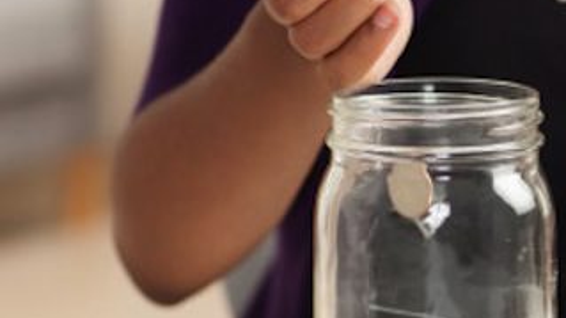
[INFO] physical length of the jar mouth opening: 0.08m.
